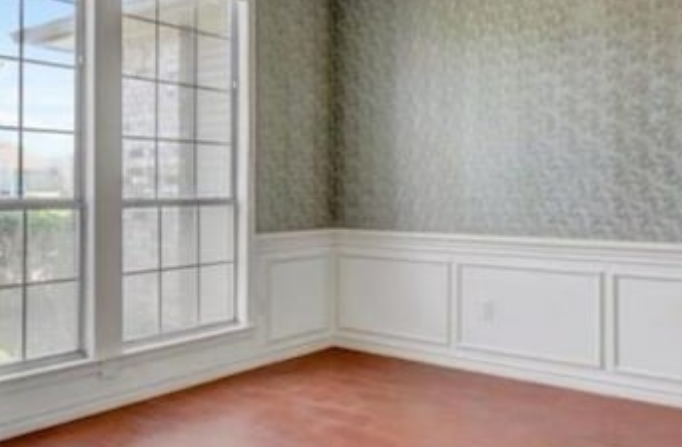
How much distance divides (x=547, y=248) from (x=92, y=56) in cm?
267

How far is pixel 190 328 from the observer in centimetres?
423

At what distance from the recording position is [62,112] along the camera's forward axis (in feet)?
11.8

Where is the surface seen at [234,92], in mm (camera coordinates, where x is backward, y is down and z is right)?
(-4342, -826, -652)

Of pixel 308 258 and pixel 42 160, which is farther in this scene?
pixel 308 258

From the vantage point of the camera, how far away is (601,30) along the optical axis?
3.56 meters

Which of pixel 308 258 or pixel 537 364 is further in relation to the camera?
pixel 308 258

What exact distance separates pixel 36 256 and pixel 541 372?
2770 mm

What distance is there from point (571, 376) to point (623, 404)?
14.3 inches

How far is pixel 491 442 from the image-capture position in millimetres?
3082

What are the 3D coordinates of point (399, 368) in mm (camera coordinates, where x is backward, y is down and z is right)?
(-4386, 926, 392)

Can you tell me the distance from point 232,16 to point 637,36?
8.07ft

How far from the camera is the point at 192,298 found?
13.9ft

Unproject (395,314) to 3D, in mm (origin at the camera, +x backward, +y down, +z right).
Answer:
(-4659, 618, 389)

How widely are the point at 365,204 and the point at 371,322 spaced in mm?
828

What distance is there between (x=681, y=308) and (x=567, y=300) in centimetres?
64

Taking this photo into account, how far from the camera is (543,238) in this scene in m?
3.87

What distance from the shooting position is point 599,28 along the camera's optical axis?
3572mm

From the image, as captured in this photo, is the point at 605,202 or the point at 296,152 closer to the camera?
the point at 605,202

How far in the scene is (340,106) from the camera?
4.90 metres

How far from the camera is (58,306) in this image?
3658 millimetres
